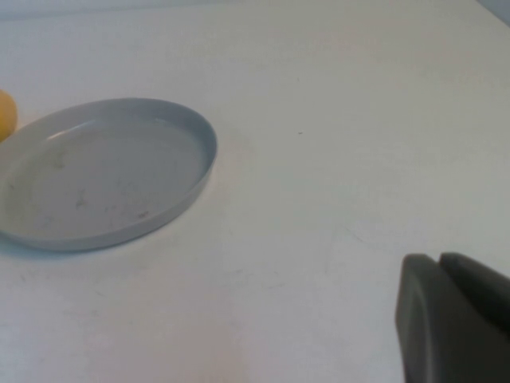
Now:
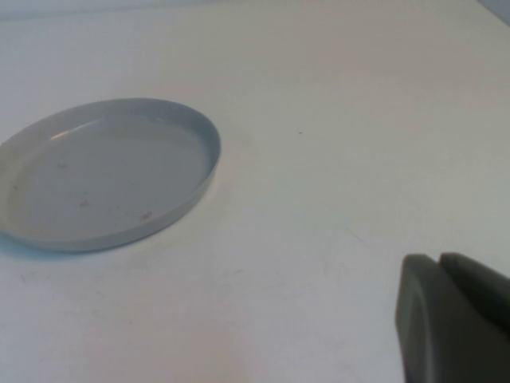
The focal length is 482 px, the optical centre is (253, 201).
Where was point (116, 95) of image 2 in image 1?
[112, 95]
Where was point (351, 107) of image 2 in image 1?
[346, 107]
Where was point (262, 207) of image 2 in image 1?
[258, 206]
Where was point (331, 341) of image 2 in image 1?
[326, 338]
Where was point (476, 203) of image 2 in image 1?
[469, 201]
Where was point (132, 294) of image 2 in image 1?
[129, 293]
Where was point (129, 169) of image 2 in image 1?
[125, 169]
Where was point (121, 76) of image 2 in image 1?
[117, 77]
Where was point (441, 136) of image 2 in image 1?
[434, 136]
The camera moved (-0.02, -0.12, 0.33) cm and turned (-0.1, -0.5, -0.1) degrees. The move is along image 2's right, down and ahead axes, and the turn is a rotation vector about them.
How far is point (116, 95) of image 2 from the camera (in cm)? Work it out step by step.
In image 1: (112, 95)
Lens distortion: small
With the camera's turn undone = (112, 95) rotated by (0.1, 0.5, 0.1) degrees = (117, 94)
Shift in x = 117 − 116 = 1 px, too small to triangulate
Depth ≈ 51.3 cm
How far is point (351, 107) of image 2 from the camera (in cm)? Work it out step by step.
In image 1: (346, 107)
Lens distortion: small
With the camera's turn undone = (346, 107) rotated by (0.1, 0.5, 0.1) degrees = (351, 106)
Shift in y = 106 − 107 = -1 px, too small to triangulate
Depth ≈ 47.0 cm
